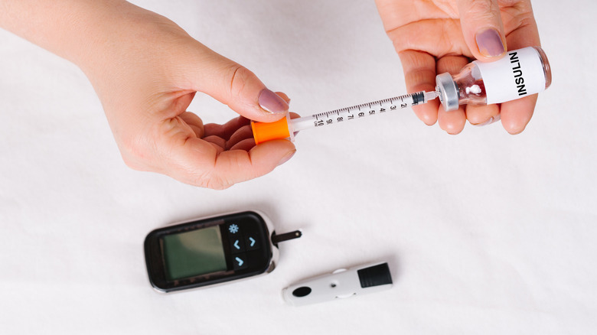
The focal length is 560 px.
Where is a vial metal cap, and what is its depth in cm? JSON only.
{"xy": [447, 91], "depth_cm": 29.8}
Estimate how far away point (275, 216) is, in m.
0.366
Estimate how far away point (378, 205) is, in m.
0.363
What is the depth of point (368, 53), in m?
0.370
